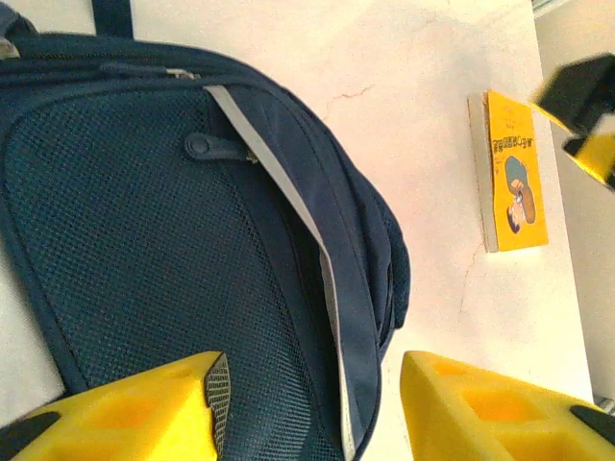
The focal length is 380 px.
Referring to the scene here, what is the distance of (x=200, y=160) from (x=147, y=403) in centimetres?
12.6

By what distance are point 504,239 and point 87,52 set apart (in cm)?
48.5

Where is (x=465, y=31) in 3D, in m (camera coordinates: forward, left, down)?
(0.513, -0.215, -0.270)

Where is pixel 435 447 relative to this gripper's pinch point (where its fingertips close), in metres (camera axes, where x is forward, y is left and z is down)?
(-0.023, -0.022, 0.006)

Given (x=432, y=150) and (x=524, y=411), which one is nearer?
(x=524, y=411)

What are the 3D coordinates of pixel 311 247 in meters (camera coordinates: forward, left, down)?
(0.205, -0.002, 0.010)

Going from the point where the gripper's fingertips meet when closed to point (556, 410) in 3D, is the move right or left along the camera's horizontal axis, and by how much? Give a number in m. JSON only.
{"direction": "right", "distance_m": 0.040}

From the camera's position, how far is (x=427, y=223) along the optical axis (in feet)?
1.401

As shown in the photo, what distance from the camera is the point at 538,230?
0.542m

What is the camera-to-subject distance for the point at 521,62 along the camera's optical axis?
59.5cm

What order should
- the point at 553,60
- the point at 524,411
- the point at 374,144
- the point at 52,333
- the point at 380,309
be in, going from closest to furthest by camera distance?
the point at 524,411
the point at 52,333
the point at 380,309
the point at 374,144
the point at 553,60

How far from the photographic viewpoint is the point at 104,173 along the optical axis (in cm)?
15.5

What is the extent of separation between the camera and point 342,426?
0.207 meters

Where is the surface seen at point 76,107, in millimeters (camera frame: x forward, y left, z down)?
(151, 94, -49)

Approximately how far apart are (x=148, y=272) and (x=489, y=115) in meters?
0.475

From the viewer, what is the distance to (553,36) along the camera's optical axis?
0.676 meters

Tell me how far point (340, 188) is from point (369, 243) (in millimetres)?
57

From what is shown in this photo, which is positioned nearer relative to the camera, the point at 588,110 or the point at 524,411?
the point at 524,411

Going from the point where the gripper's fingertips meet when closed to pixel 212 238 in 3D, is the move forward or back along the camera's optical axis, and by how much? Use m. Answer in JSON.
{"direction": "forward", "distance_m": 0.085}

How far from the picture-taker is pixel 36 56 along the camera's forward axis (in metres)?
0.156

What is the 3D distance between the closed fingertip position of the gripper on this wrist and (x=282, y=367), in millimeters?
106

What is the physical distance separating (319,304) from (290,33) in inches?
10.36

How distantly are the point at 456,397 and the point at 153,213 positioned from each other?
0.460 feet

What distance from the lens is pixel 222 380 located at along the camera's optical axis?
0.091 meters

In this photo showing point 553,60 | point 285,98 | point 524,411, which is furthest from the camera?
point 553,60

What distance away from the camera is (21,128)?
0.463 feet
